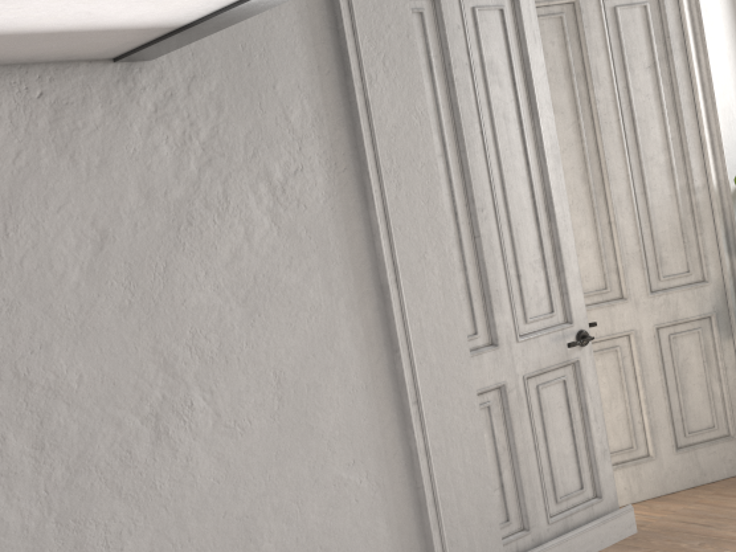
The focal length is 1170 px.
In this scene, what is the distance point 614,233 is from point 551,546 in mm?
1703

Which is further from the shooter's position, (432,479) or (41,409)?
(432,479)

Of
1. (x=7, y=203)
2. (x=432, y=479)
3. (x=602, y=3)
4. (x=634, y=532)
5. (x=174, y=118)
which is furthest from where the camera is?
(x=602, y=3)

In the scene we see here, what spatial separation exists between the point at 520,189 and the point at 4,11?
9.33 feet

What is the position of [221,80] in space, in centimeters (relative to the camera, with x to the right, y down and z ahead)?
(-56, -75, 451)

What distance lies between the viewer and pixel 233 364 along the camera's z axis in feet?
14.7

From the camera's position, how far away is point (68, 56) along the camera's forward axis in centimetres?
405

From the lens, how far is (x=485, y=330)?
5.27 m

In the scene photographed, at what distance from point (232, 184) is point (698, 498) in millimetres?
3086

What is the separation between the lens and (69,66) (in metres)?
4.17

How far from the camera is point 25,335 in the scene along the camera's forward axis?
404cm

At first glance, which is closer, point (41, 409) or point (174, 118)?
point (41, 409)

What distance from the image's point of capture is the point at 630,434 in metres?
6.16

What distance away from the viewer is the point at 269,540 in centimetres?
454

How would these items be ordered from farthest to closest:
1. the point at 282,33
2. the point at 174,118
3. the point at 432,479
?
1. the point at 432,479
2. the point at 282,33
3. the point at 174,118

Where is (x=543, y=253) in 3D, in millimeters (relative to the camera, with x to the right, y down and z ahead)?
(828, -106, 5499)

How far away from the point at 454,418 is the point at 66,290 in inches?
70.7

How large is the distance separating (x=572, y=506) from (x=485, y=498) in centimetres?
59

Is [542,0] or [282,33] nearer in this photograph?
[282,33]

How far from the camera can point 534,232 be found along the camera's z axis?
5480 millimetres

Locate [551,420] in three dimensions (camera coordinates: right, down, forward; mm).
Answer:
(860, 676, 5482)

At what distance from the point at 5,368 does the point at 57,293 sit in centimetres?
30

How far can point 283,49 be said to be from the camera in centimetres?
468
